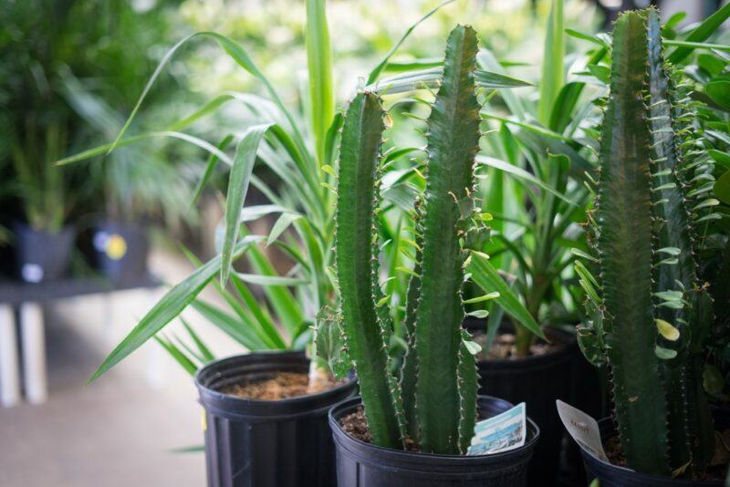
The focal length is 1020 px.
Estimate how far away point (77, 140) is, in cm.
272.9
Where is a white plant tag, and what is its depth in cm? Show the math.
Location: (582, 429)
Opposite edges: (557, 399), (610, 462)
Size in pixels = √((610 − 557)² + (462 − 399)²) = 82 px
True size ≈ 8.0 cm
Depth = focal length × true size / size in pixels = 1020 × 8.0 / 82 = 99.5 cm
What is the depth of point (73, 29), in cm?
261.6
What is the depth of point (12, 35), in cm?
249.8
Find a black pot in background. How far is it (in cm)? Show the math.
Location: (42, 253)
Opposite edges: (15, 256), (72, 249)
Size in pixels = √((72 − 15)² + (256 − 249)²) = 57 px
True size ≈ 15.1 cm
Depth = focal length × true size / size in pixels = 1020 × 15.1 / 57 = 270.2 cm
